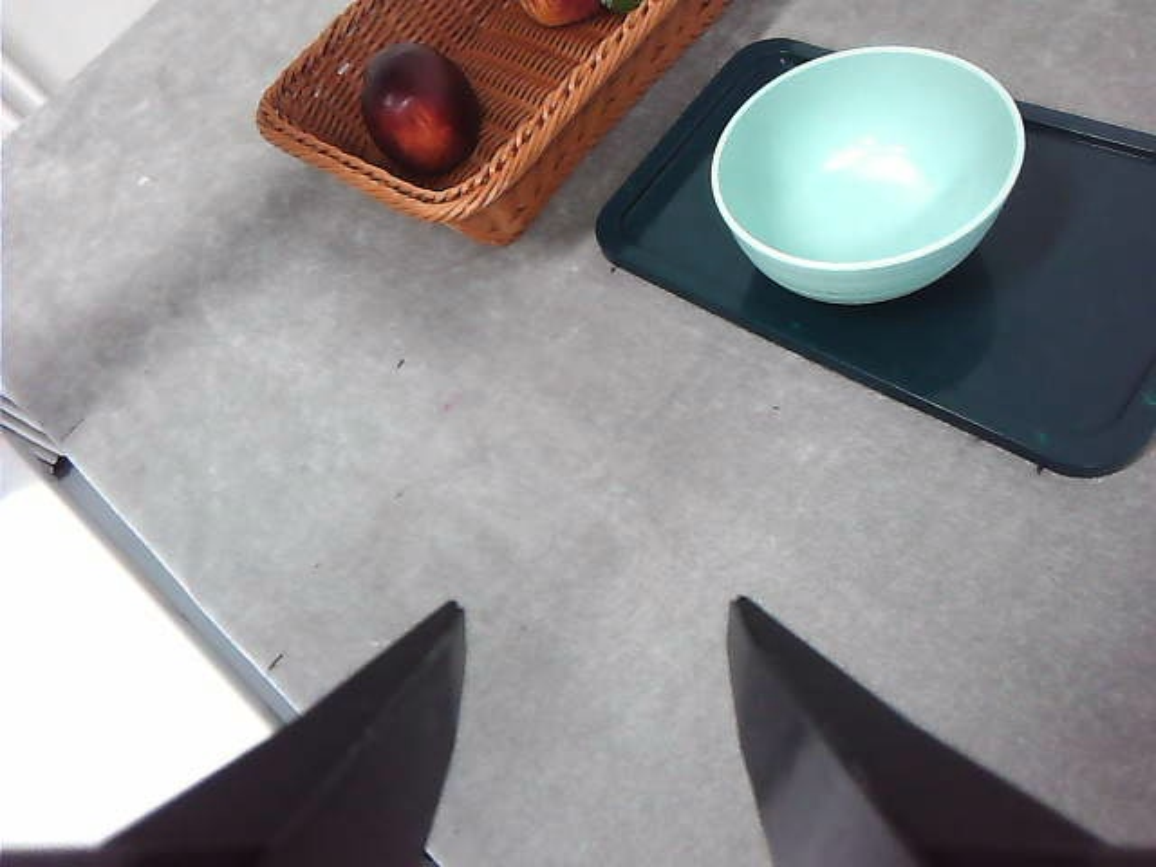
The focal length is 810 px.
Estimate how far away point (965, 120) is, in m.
0.344
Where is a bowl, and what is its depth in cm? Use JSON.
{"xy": [864, 170], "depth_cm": 38.7}
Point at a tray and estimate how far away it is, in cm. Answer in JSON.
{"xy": [1025, 351], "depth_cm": 33.1}
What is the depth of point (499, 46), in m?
0.518
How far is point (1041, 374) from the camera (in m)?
0.324
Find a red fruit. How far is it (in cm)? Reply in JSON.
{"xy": [419, 100], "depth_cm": 43.5}
